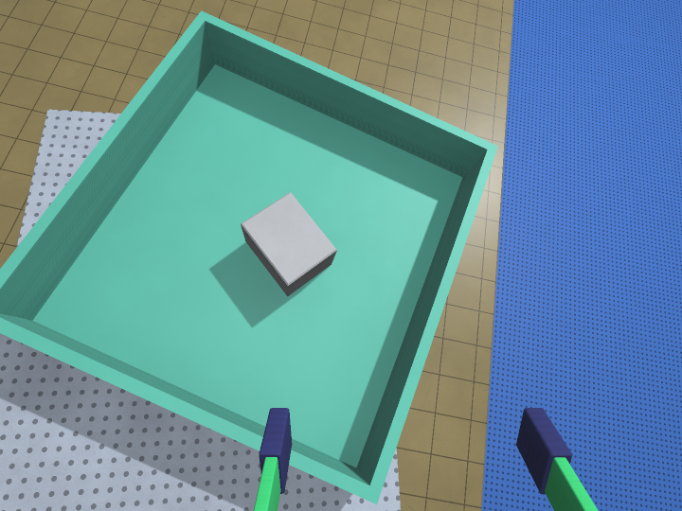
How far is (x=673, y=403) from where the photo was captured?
1.05 meters

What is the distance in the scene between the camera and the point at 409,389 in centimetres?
25.1

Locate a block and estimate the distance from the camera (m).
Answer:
(288, 243), 0.275 m

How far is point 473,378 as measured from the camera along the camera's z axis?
311 mm

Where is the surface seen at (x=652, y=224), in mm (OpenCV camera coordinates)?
(982, -97, 1215)

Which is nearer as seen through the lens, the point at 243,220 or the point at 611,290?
the point at 243,220

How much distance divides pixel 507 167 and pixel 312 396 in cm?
113.1

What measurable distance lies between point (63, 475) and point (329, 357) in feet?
0.63

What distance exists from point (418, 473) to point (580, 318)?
1.01 meters

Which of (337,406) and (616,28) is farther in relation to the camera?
(616,28)

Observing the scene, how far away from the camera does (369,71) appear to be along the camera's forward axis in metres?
0.39

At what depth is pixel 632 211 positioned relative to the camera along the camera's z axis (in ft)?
4.00

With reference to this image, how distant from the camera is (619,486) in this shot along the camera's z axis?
0.96 m

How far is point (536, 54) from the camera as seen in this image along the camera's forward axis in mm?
1365

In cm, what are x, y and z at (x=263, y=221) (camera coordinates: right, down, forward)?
(-5.6, -2.4, 27.8)

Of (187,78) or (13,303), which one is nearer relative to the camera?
(13,303)

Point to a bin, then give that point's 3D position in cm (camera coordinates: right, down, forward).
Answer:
(191,281), at (-11.6, 2.0, 29.9)

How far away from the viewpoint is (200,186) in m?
0.32

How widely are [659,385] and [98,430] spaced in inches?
52.46
